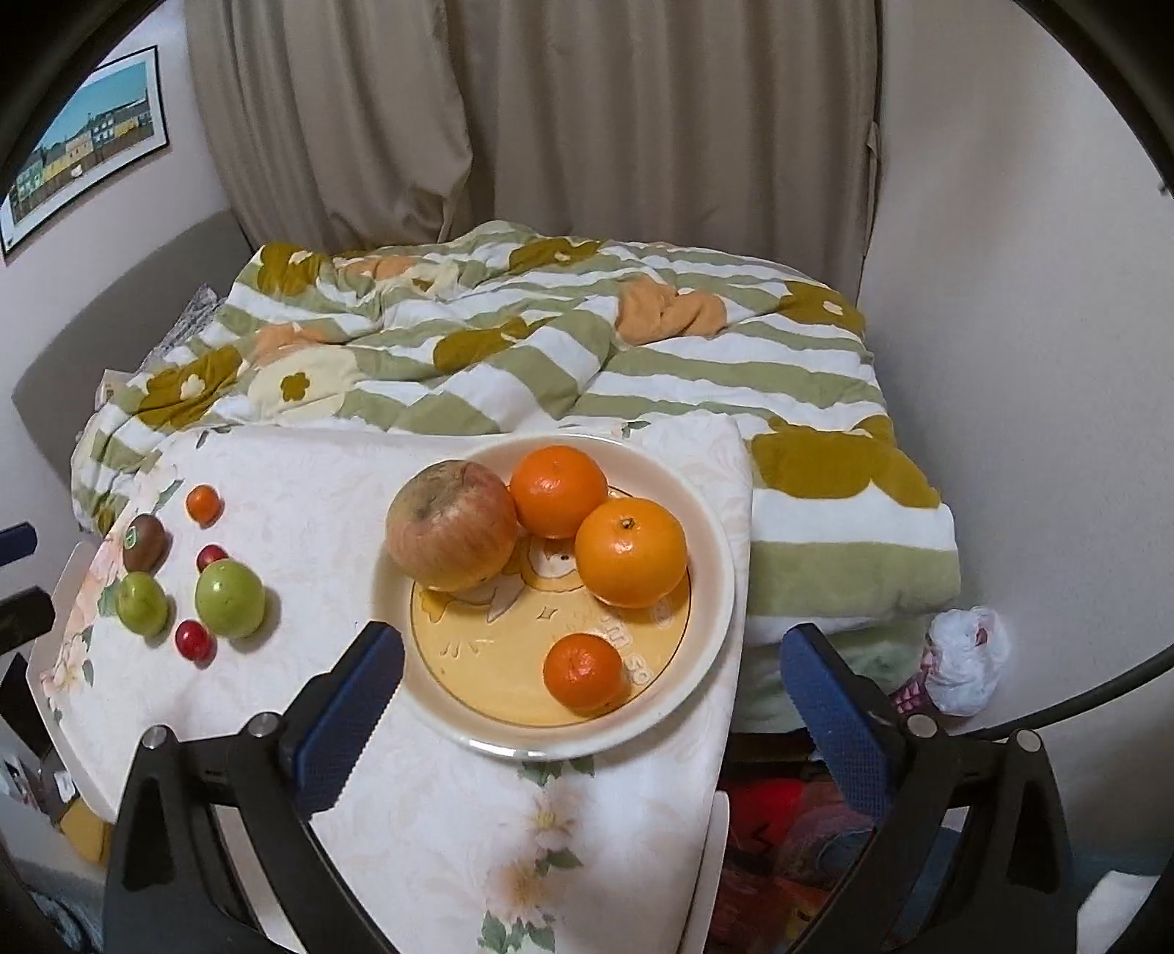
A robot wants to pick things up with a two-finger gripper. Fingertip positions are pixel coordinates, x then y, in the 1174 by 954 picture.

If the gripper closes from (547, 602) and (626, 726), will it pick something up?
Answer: No

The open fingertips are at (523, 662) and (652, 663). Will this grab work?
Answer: Yes

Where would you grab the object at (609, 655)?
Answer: [[528, 694], [642, 663]]

